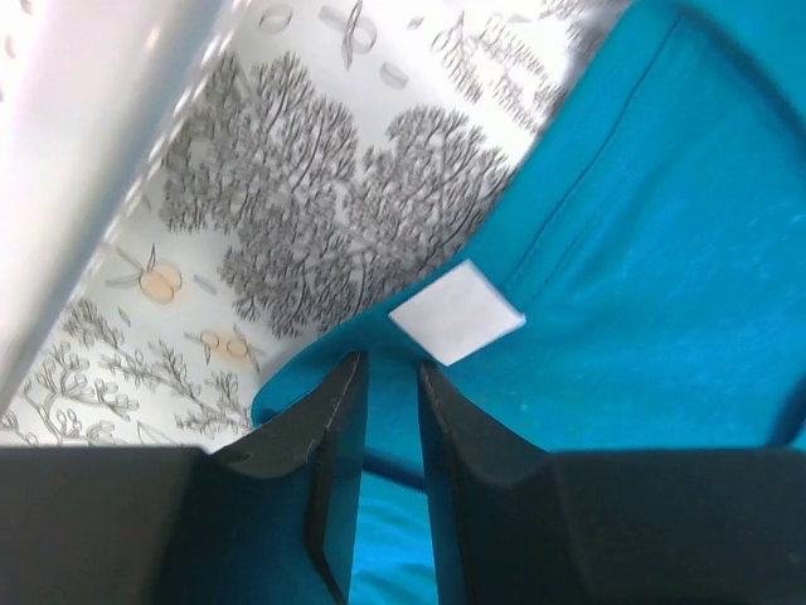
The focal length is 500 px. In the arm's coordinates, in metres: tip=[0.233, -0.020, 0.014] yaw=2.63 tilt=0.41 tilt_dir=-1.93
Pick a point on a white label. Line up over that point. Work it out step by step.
White label: pixel (460, 314)
Where the gripper would land: (388, 366)
Offset right in the picture ~ 0.020 m
Offset up in the picture ~ 0.020 m
Picture right, in the arm's axes = (cos(yaw), sin(yaw)) = (cos(2.63), sin(2.63)) = (-0.872, 0.490)
Picture up, in the arm's axes = (-sin(yaw), cos(yaw)) = (-0.490, -0.872)
Move = offset right * picture right + offset up * picture up = 0.020 * (-0.872, 0.490) + 0.020 * (-0.490, -0.872) = (-0.027, -0.008) m
Goal = tip + move = (0.233, -0.020) + (-0.027, -0.008) = (0.206, -0.028) m
Length of the move = sqrt((-0.027)**2 + (-0.008)**2) = 0.028 m
Lined up before the move (within 0.02 m)? 0.028 >= 0.02, so no
